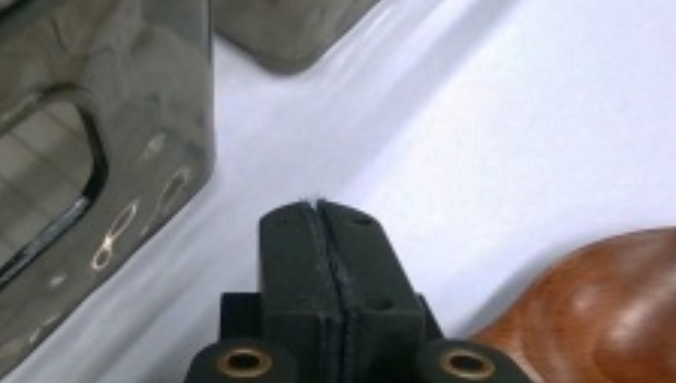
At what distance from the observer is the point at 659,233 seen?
0.503 feet

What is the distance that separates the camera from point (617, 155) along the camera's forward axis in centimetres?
18.3

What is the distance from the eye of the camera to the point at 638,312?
141 mm

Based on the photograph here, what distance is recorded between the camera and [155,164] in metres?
0.13

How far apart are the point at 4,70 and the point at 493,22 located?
0.503 feet

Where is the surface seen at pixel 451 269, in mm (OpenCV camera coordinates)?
(26, 19, 160)

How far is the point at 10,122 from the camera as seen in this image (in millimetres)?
89

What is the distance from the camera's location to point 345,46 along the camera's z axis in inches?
7.52

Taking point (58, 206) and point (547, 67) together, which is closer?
point (58, 206)

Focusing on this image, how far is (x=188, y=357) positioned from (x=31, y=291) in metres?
0.04

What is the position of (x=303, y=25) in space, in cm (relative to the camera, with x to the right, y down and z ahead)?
(-0.9, -4.2, 16.7)

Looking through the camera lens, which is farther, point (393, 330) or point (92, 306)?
point (92, 306)

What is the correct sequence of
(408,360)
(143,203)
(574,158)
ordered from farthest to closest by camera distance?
(574,158) > (143,203) > (408,360)

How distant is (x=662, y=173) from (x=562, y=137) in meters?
0.03

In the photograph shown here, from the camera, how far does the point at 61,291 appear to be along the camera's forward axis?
127 mm

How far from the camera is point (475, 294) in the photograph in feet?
0.52

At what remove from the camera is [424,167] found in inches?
6.83

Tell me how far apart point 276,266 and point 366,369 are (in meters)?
0.02

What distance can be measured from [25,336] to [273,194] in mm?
67

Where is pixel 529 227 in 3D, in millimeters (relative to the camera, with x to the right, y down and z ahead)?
(46, 9, 168)

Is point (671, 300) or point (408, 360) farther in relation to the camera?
point (671, 300)

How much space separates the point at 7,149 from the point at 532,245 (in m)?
0.13

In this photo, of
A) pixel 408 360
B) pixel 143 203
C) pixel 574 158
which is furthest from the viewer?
pixel 574 158
